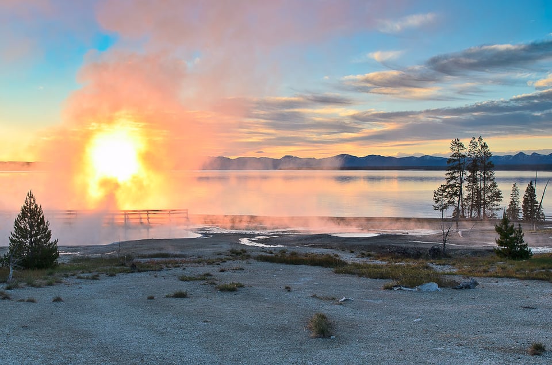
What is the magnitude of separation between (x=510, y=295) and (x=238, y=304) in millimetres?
9141

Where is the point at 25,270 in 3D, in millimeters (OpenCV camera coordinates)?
(-12179, 4269, 20656)

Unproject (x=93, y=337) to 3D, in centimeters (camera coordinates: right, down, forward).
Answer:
(-427, 362, 995)

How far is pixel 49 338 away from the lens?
386 inches

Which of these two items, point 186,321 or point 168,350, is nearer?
point 168,350

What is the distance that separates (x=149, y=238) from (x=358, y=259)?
28.2 metres

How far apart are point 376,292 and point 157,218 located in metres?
53.0

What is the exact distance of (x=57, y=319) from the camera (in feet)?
38.1

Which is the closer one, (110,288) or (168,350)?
(168,350)

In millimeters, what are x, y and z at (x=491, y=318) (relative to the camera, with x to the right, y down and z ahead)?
(5687, 3599, 11242)

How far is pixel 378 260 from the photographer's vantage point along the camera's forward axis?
28156 mm

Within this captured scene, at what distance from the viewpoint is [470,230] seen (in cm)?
4631

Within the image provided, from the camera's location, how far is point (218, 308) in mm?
13086

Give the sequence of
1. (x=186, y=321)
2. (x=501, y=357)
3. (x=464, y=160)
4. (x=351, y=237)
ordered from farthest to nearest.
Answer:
(x=464, y=160), (x=351, y=237), (x=186, y=321), (x=501, y=357)

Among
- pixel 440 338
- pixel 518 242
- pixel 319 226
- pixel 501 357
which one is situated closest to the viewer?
pixel 501 357

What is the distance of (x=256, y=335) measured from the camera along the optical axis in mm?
10102

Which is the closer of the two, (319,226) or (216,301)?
(216,301)

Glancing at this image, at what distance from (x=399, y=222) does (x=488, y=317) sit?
154 ft

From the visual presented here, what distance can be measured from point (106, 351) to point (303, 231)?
41534mm

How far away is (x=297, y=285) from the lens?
17828 millimetres

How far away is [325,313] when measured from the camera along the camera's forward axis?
1230 centimetres

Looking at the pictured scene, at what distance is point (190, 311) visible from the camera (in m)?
12.7

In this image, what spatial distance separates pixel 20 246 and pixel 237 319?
14.9 m
